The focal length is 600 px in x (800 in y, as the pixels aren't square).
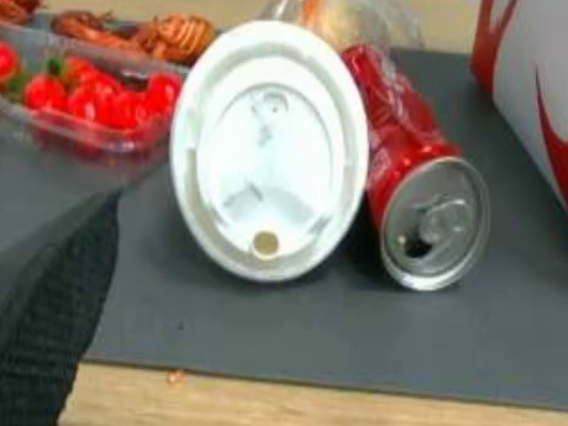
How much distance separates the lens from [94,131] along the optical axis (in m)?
0.344

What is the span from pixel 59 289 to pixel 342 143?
0.185 meters

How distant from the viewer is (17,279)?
0.091 m

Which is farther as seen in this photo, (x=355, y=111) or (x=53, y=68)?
(x=53, y=68)

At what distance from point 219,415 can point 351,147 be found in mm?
105

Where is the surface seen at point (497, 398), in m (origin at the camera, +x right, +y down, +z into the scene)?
(0.084, 0.055, 0.233)

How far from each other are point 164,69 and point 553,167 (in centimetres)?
25.5

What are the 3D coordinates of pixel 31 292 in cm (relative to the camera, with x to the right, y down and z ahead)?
(-3.7, 0.9, 8.9)

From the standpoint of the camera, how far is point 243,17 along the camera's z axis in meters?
0.654

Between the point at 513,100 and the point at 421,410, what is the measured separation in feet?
0.780

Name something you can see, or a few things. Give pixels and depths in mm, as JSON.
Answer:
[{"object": "red soda can", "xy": [413, 177], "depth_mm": 262}, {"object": "blue-and-white lidded cup", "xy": [272, 151], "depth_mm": 263}]

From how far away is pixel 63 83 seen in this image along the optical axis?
0.387 meters

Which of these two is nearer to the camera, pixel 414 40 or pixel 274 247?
pixel 274 247

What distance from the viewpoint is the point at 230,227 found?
26.8 centimetres

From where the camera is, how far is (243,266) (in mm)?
275

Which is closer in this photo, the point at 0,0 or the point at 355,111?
the point at 355,111

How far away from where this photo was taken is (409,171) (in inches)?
10.35

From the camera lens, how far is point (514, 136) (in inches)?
16.93
